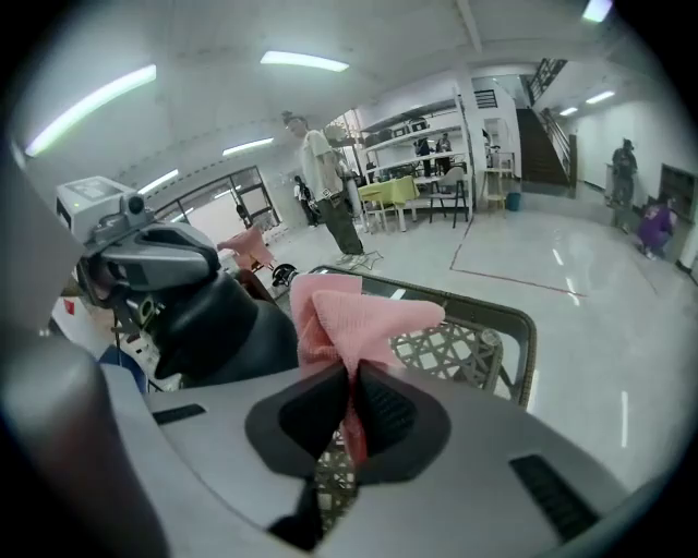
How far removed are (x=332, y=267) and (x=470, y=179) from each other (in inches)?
108.40

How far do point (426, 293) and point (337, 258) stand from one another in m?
2.008

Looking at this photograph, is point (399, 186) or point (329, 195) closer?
point (329, 195)

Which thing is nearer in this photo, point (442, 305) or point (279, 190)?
point (442, 305)

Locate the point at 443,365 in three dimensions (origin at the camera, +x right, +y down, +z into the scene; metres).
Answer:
(0.135, 0.127, 0.215)

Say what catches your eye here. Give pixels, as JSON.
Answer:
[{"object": "cloth", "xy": [349, 317]}]

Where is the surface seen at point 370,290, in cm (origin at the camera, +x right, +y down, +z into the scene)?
(4.3, 2.3, 41.7)

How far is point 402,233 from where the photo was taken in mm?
2308

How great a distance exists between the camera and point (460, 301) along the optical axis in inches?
11.45

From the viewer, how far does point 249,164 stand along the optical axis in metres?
4.007

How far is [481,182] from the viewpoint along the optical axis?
6.608 ft

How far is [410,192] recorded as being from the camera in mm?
2246

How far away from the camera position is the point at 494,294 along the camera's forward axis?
979 millimetres

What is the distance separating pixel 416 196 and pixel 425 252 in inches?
47.71

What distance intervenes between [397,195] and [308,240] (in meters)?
2.292

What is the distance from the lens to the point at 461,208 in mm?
2373

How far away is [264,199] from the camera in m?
4.816

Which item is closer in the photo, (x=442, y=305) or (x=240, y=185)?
(x=442, y=305)
